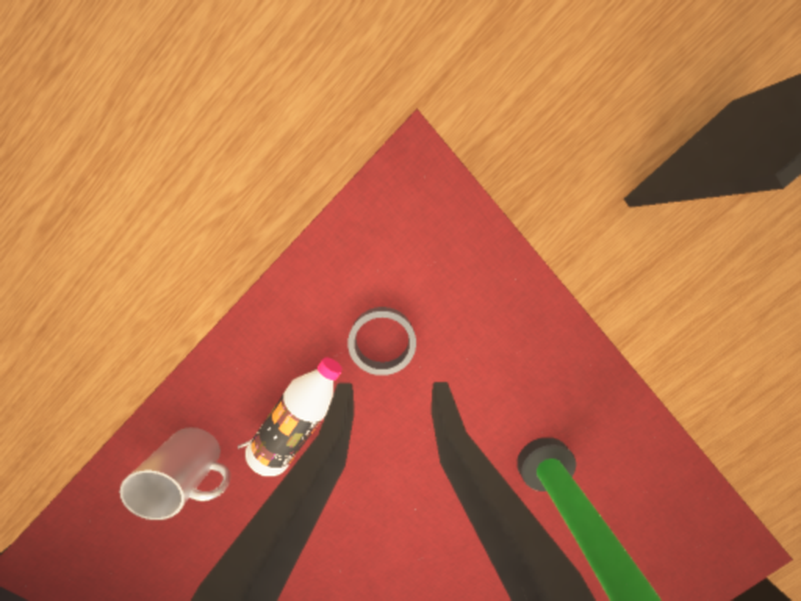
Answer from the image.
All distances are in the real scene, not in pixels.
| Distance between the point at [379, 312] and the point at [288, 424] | 18.4 cm |
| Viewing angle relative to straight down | 13° |
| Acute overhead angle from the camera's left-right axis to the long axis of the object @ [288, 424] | 54° |
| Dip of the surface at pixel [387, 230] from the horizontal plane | 0° |
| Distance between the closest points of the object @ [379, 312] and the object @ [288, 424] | 1.9 cm |
